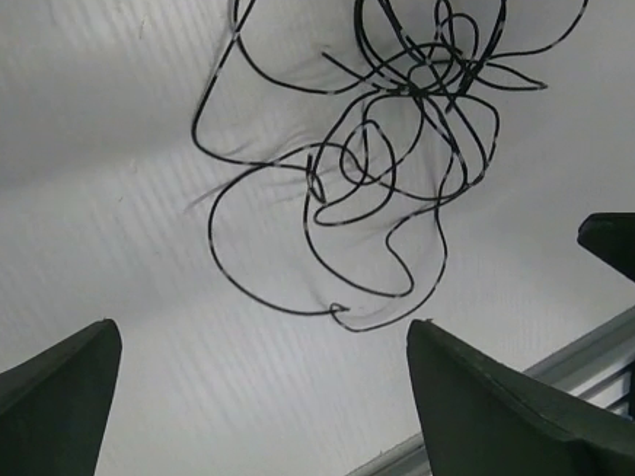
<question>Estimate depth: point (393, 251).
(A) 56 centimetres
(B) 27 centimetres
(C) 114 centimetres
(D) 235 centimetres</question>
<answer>(B) 27 centimetres</answer>
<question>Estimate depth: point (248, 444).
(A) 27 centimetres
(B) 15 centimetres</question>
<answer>(A) 27 centimetres</answer>
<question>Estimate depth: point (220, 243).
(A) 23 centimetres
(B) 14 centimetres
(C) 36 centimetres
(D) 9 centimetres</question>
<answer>(A) 23 centimetres</answer>
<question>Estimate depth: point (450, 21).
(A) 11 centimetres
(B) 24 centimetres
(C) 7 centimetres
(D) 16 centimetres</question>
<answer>(B) 24 centimetres</answer>
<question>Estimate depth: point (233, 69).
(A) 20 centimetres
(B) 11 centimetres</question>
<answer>(A) 20 centimetres</answer>
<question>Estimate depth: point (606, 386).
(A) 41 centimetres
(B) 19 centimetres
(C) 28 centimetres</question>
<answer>(A) 41 centimetres</answer>
